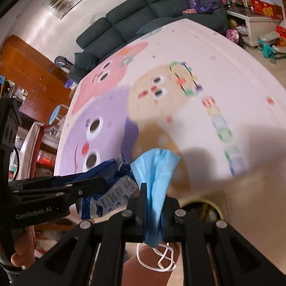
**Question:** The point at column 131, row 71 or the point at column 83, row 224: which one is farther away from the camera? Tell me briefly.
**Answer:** the point at column 131, row 71

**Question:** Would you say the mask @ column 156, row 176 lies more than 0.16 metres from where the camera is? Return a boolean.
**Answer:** False

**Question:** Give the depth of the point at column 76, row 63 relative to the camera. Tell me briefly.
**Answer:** 1.362 metres or so.

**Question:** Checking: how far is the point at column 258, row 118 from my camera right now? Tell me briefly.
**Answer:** Roughly 0.134 metres from the viewpoint.

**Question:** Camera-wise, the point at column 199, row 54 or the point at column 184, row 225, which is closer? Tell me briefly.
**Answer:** The point at column 184, row 225 is closer.

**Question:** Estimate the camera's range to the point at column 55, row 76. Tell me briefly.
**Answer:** The point at column 55, row 76 sits about 1.761 metres away.

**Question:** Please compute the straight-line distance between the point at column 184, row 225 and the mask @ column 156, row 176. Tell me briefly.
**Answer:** I'd say 0.046 metres.

